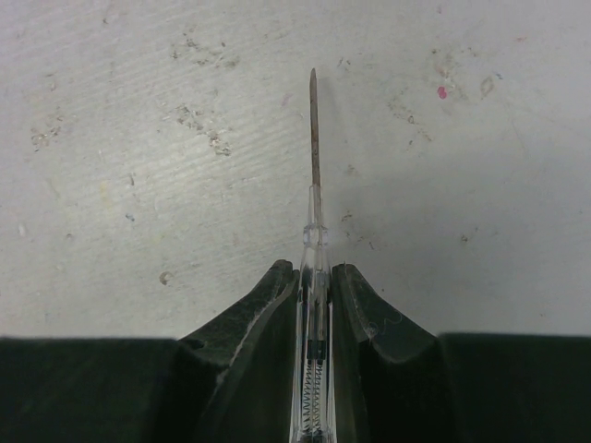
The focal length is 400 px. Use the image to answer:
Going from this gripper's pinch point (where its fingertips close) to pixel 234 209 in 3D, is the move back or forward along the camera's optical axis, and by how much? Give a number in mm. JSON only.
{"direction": "forward", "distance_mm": 32}

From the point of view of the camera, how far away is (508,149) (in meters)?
0.17

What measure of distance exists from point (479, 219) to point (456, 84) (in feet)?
0.20

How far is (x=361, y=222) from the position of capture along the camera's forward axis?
0.589ft

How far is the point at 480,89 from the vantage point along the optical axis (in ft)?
0.56

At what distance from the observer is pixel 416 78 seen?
17.3cm

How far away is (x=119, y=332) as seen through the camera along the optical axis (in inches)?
7.43

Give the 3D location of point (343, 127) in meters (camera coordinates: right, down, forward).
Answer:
(0.021, -0.041, 0.176)

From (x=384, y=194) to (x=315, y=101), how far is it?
5.1 centimetres

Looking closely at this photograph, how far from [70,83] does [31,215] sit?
0.200 feet

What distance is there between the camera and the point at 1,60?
180 millimetres

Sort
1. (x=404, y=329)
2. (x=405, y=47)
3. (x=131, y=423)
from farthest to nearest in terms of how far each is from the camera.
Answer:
(x=405, y=47)
(x=404, y=329)
(x=131, y=423)

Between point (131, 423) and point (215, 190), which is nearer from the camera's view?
point (131, 423)

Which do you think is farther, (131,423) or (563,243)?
(563,243)

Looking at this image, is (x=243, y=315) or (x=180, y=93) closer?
(x=243, y=315)

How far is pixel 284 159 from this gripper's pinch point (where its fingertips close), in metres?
0.06

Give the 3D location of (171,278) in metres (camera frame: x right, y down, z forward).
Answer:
(-0.056, 0.026, 0.185)

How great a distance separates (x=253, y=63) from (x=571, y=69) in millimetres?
141

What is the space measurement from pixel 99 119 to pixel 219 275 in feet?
0.28

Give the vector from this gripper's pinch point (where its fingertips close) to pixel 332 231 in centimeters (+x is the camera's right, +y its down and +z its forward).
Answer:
(1.0, -1.4, 3.1)

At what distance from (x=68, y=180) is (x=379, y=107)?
0.14 m

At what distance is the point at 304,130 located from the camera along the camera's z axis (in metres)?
0.18

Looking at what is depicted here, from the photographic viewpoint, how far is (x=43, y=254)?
7.36 inches

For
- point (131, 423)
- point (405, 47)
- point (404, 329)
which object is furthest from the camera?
point (405, 47)

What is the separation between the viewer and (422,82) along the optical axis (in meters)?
0.17

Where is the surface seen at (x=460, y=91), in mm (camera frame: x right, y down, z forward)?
(73, -58, 172)

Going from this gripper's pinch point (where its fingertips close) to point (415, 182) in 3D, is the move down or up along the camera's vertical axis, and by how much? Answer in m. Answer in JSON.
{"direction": "up", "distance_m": 0.036}
